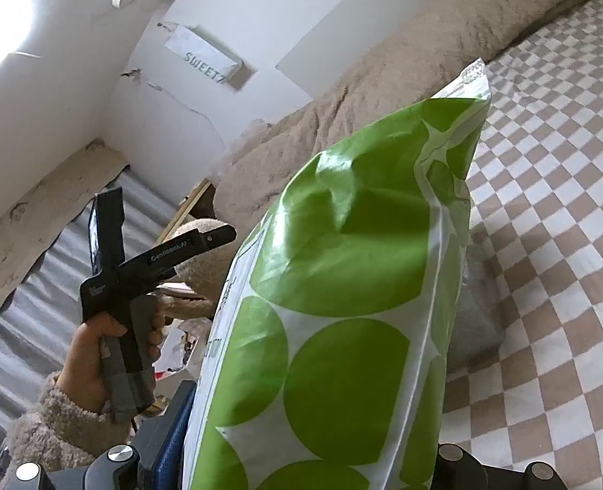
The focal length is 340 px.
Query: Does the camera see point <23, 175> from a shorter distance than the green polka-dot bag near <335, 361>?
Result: No
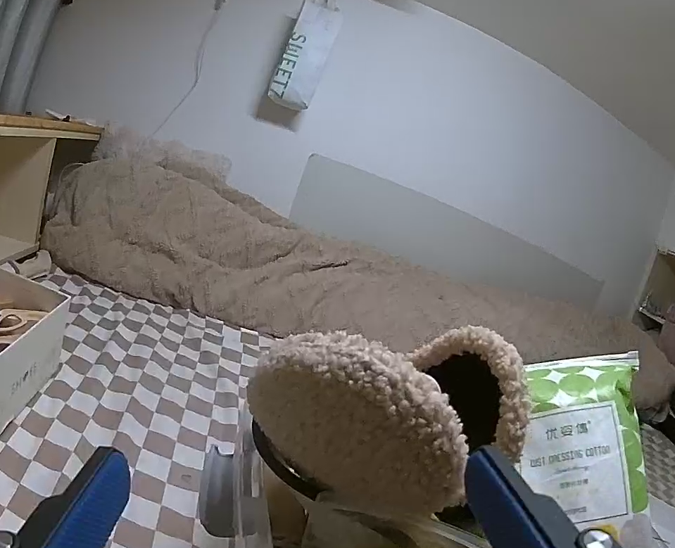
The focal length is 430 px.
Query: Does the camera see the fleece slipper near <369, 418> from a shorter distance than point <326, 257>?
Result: Yes
